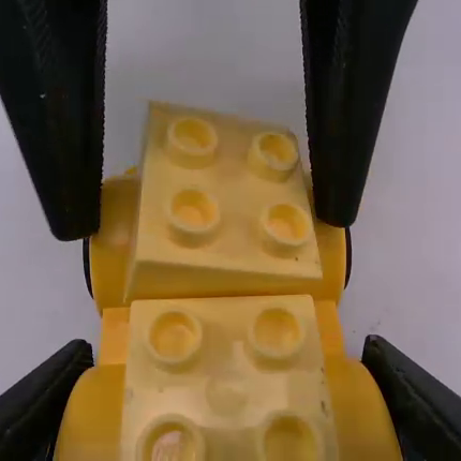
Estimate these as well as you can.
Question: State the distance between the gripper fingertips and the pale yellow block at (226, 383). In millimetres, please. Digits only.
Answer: 31

